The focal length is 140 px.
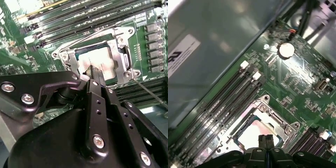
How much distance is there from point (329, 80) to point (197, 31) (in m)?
0.179

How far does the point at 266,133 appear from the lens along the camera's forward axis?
0.180m

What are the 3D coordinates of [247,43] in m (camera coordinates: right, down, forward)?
(-0.006, -0.052, 0.178)

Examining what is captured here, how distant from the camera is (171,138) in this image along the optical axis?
0.185 metres

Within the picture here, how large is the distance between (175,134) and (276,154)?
0.146 m

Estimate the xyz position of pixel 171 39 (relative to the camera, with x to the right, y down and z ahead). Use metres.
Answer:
(-0.037, -0.021, 0.065)

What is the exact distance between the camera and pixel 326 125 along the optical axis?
0.617ft

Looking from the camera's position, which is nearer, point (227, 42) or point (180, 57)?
point (180, 57)

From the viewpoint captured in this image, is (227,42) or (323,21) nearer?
(227,42)

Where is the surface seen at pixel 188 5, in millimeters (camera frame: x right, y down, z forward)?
(-27, -33, 60)

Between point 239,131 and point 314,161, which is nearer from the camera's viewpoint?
point 314,161

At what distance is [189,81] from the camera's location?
0.118m

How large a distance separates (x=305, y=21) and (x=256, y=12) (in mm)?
107

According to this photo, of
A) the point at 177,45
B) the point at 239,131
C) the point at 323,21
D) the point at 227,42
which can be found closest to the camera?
the point at 177,45

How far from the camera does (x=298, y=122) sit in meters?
0.187

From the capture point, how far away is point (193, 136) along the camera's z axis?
18.5cm

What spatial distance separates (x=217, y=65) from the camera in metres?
0.150

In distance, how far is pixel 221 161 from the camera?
8.7cm

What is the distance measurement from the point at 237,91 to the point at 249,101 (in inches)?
0.84

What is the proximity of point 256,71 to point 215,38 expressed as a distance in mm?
93

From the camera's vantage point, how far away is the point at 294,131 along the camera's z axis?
0.604ft

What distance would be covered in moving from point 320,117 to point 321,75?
5.8cm

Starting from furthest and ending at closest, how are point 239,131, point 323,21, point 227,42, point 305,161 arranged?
point 323,21 → point 239,131 → point 227,42 → point 305,161
